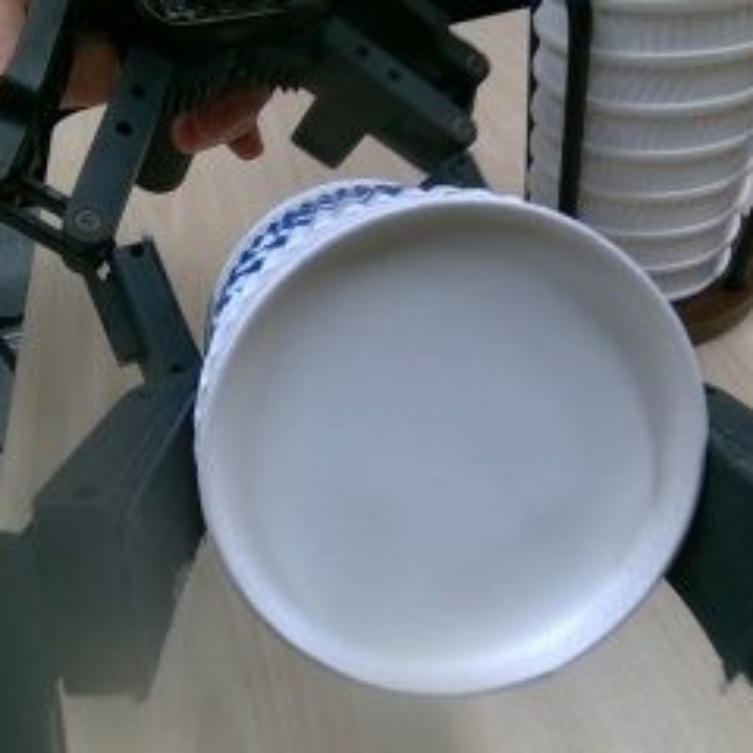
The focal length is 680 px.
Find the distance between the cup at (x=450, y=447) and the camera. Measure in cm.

Roughly 7.6 centimeters.

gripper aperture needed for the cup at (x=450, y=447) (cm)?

Roughly 5.7 centimeters.

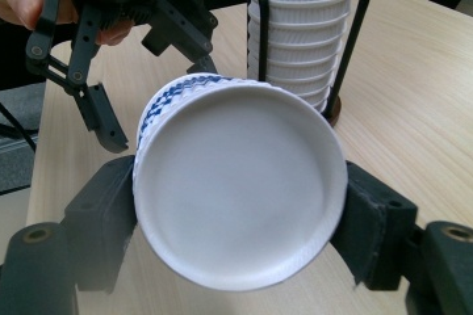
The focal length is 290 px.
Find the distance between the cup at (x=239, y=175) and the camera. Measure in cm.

Roughly 7.7 centimeters.

